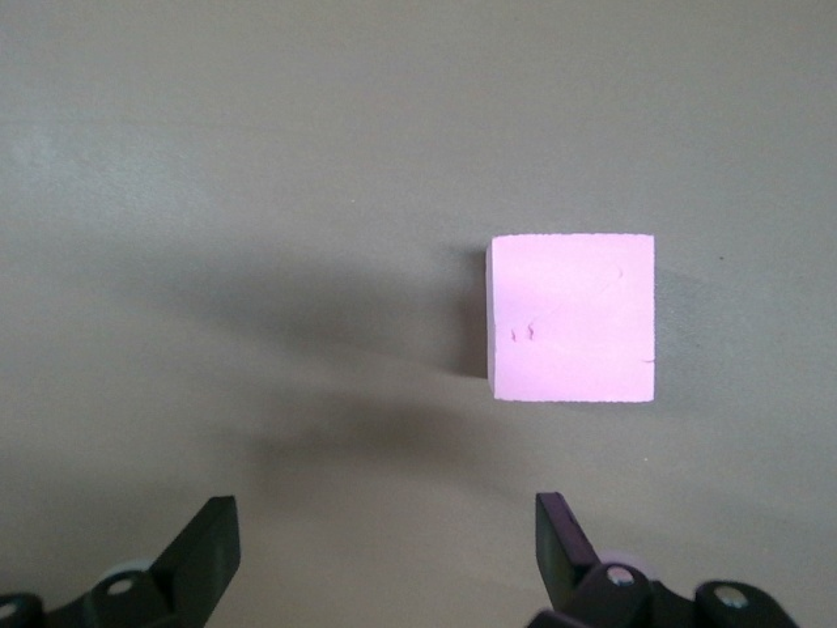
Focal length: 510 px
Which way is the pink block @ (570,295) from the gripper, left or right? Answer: Right.
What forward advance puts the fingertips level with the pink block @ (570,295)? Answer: 0.031 metres.
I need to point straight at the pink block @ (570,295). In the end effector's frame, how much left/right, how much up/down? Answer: 0.067 metres to the right, 0.064 metres up.
